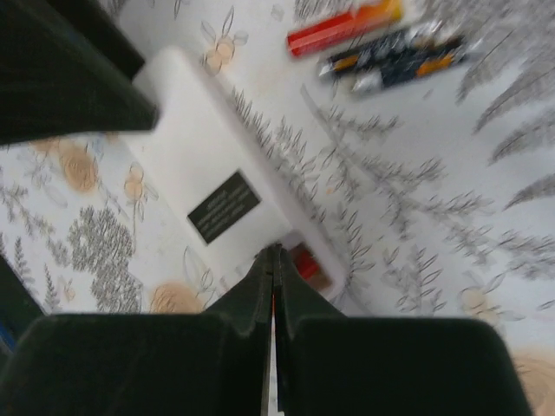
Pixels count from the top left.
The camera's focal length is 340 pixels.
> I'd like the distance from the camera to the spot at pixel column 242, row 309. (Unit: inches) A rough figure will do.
I'd say 3in.
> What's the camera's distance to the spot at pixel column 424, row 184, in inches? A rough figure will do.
The camera is 5in from the spot at pixel column 424, row 184.
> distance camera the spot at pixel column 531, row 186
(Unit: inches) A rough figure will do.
Somewhere near 5in.
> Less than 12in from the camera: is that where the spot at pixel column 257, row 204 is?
Yep
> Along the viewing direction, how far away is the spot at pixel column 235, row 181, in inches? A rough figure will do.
It's about 6in away.
